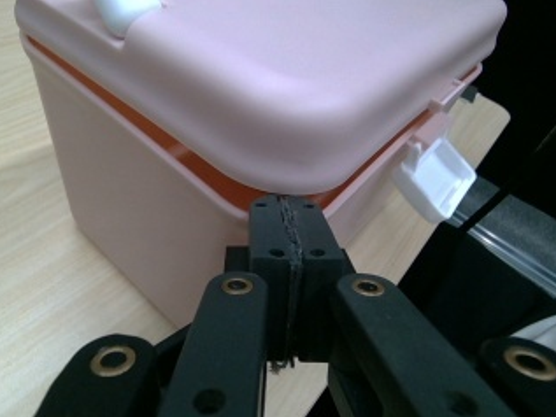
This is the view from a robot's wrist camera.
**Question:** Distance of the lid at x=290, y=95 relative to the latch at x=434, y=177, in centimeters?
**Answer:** ~12.2 centimeters.

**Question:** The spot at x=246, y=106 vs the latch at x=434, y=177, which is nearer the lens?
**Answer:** The spot at x=246, y=106.

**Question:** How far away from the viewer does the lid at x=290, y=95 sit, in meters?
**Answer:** ~0.090 meters.

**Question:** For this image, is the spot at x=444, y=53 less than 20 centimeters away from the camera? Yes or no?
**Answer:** Yes.

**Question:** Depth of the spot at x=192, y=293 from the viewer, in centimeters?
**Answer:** ~17.4 centimeters.

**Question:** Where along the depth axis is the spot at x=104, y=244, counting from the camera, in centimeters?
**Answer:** ~21.9 centimeters.

